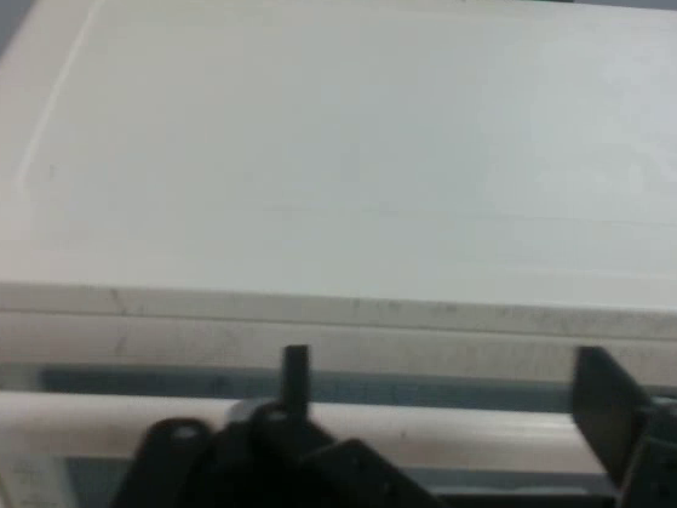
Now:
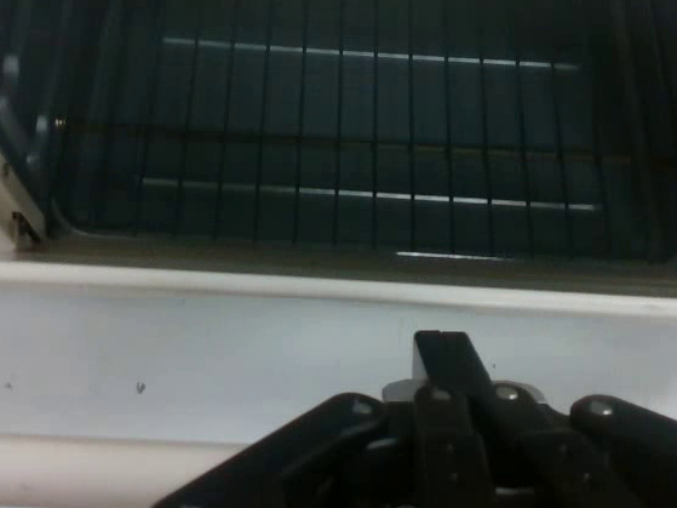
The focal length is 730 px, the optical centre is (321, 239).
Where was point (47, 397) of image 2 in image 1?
out of view
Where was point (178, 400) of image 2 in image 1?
out of view
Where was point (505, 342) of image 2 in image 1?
out of view
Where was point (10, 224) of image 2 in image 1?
out of view
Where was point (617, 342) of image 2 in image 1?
out of view
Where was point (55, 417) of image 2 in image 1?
out of view
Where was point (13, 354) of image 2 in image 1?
out of view
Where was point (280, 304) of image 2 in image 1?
out of view
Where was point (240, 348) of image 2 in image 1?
out of view
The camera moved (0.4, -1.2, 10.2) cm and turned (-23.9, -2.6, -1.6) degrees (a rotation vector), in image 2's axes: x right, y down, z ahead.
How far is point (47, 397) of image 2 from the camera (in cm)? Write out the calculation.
In image 1: out of view, so can't triangulate
Depth by eye ≈ 43.3 cm
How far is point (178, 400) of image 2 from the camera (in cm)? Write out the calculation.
In image 1: out of view, so can't triangulate
Depth by eye ≈ 43.7 cm
